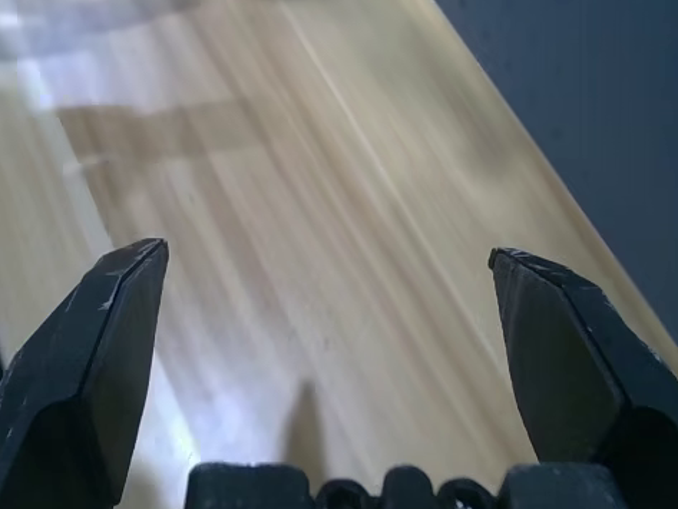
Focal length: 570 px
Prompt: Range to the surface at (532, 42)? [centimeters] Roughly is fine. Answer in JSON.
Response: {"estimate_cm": 31}

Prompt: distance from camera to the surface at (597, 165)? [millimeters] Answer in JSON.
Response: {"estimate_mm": 303}

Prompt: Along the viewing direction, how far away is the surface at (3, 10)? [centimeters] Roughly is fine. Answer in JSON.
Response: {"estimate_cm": 27}

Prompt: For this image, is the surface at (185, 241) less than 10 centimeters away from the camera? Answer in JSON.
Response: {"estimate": false}

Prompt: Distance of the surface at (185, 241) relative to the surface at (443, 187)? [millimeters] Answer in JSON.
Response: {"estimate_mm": 135}

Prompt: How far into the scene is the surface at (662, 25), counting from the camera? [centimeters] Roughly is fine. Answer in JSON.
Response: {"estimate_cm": 25}

